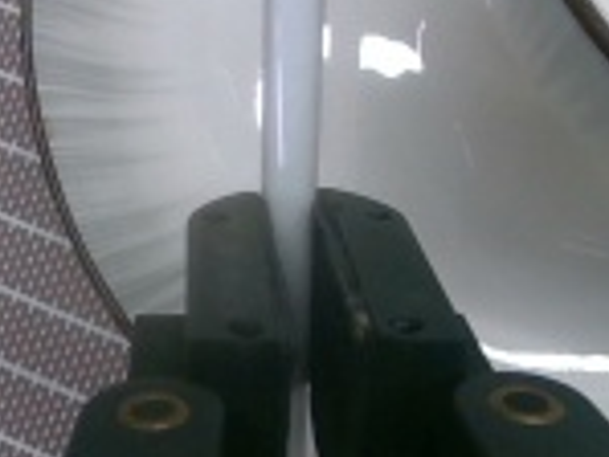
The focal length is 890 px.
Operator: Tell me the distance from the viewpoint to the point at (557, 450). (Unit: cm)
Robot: 6.7
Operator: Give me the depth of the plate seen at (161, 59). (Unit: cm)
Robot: 15.3
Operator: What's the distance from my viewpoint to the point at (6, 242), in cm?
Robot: 16.5
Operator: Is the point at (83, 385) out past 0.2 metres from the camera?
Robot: No
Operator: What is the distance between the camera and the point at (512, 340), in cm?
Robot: 15.5
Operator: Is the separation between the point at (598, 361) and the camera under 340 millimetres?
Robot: Yes
